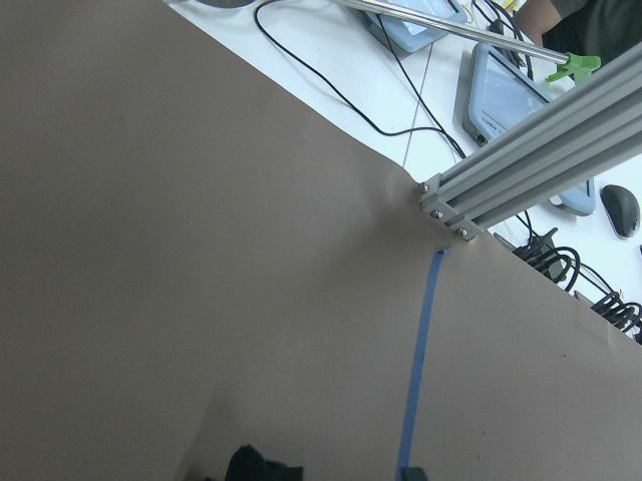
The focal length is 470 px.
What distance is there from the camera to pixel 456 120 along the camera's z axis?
736 millimetres

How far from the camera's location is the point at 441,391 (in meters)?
0.38

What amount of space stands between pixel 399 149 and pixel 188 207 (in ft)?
1.27

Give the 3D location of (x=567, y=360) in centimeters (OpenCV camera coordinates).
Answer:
(25.4, 12.1, 48.1)

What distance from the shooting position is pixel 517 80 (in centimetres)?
84.5

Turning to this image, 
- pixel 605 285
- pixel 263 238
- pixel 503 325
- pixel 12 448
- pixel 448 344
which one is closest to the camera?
pixel 12 448

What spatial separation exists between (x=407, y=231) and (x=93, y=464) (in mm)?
295

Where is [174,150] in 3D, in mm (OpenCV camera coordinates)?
(-103, -65, 326)

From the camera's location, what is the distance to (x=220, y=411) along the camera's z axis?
0.28 metres

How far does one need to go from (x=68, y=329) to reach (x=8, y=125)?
12.7 cm

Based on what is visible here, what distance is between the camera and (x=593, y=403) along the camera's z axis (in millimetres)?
479

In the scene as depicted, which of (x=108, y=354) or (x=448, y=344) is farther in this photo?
(x=448, y=344)

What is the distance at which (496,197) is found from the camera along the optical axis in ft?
1.31

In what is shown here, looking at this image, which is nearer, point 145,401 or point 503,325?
point 145,401

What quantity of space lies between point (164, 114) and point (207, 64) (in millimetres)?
66

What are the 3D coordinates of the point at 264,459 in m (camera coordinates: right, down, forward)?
(-0.034, 0.129, 0.277)

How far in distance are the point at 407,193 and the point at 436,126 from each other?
31.0cm

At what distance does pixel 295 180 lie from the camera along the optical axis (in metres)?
0.38

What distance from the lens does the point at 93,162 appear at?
0.29m

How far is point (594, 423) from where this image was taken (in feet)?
1.53

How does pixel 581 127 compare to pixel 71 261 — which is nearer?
pixel 71 261

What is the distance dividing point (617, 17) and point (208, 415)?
1.31 meters

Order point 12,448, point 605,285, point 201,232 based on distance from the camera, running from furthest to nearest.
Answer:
point 605,285 → point 201,232 → point 12,448
